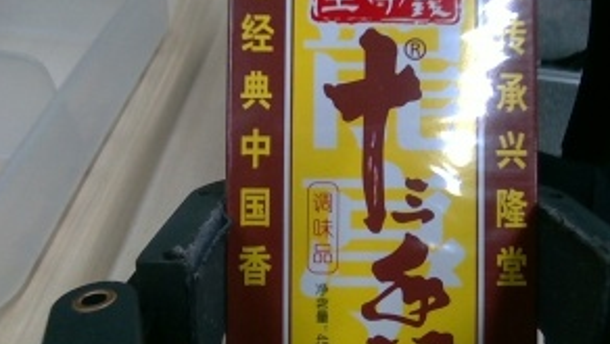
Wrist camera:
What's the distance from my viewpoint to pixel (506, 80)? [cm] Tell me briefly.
Maybe 8.5 cm.
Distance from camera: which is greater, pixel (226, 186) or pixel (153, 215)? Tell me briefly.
Probably pixel (153, 215).
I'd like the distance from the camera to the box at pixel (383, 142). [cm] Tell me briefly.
About 8.6 cm.
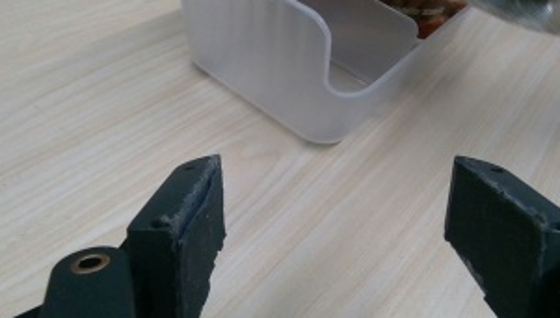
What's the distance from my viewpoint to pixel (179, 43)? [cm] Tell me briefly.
Maybe 30.3 cm.
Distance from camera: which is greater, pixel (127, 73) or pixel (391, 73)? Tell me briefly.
Probably pixel (127, 73).
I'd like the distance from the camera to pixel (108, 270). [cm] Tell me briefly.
About 6.5 cm.
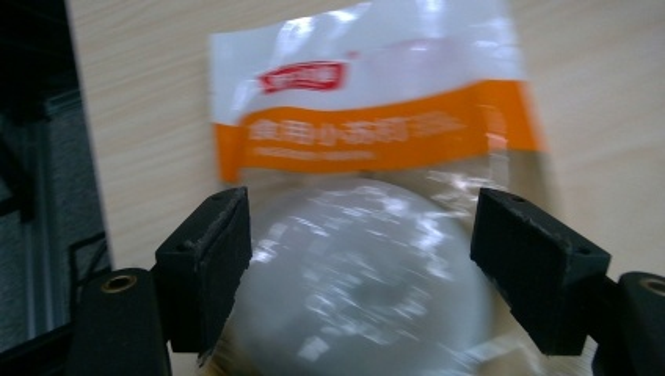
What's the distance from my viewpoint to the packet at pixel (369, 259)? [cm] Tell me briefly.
Maybe 12.6 cm.
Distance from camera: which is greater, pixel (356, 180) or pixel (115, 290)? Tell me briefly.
Probably pixel (356, 180).
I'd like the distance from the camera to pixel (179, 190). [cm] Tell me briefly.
About 17.7 cm.
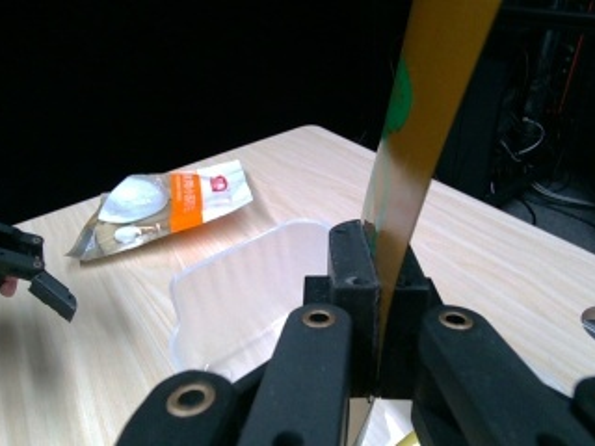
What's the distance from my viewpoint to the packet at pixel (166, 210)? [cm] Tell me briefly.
Maybe 49.5 cm.
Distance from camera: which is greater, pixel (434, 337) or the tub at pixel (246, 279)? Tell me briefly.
Probably the tub at pixel (246, 279).
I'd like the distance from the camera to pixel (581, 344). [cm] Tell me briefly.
About 31.4 cm.
